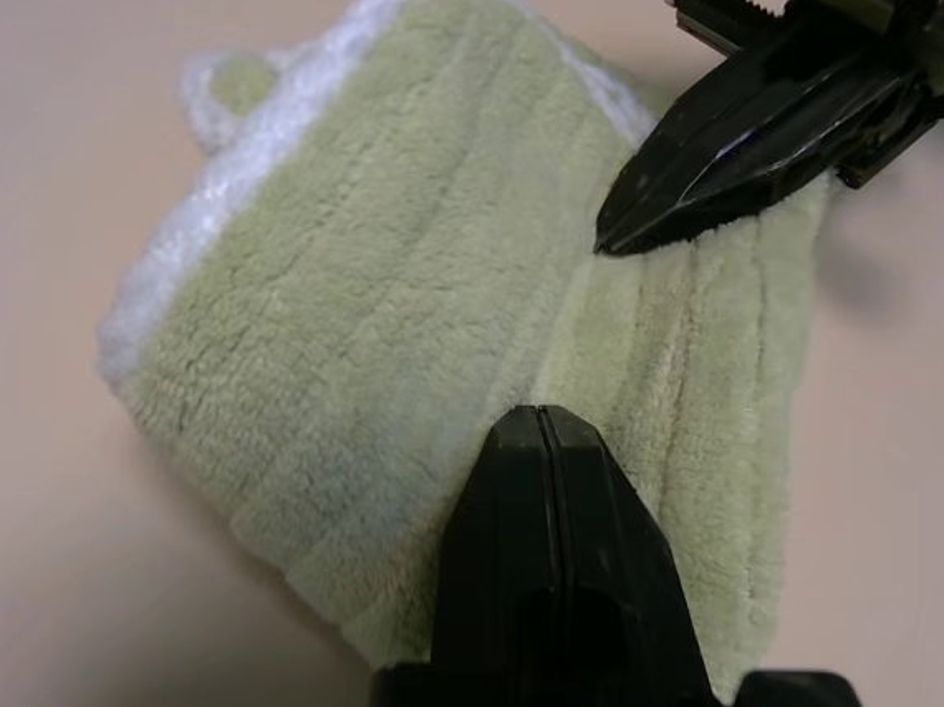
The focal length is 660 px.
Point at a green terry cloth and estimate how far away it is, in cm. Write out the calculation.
Pixel: (373, 275)
Opposite edges: (122, 283), (798, 364)
Span in the image = √((798 − 122)² + (364 − 283)²) = 681 px
Actual span ≈ 13.2 cm
Distance = focal length × actual span ÷ span in the image = 660 × 13.2 ÷ 681 = 12.8 cm
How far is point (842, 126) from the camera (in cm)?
15.0
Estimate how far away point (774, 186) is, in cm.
15.6
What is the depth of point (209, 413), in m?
0.10
